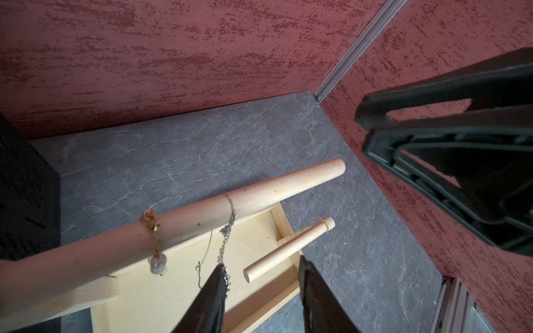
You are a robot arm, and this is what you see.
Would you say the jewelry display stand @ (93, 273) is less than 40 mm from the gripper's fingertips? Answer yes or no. No
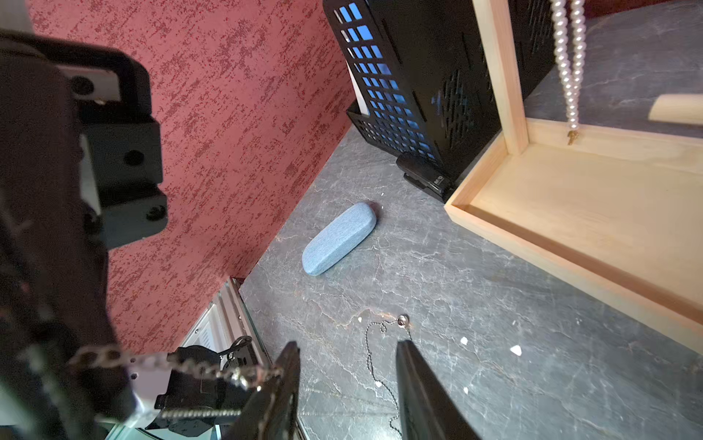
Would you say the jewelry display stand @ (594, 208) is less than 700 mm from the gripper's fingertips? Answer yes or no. Yes
